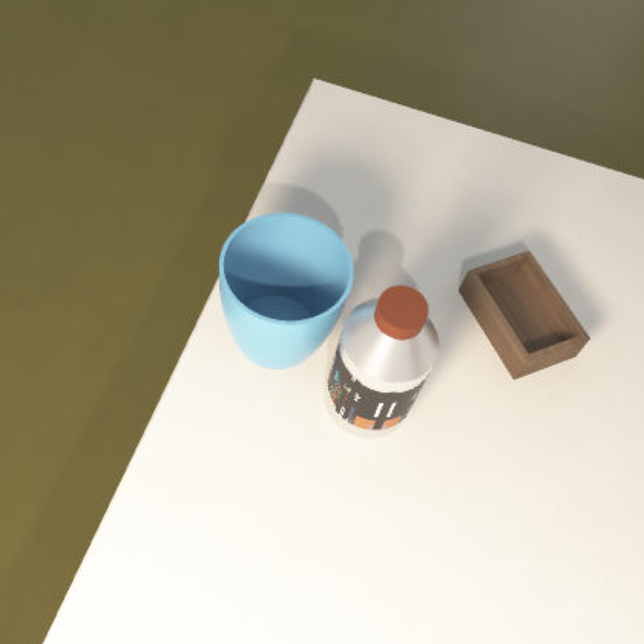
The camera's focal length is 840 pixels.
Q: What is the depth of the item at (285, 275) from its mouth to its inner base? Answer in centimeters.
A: 8.4
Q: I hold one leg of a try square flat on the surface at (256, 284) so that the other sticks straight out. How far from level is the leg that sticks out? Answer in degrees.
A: 14
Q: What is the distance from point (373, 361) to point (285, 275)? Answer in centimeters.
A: 13.7
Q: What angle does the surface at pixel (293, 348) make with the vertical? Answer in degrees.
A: 7
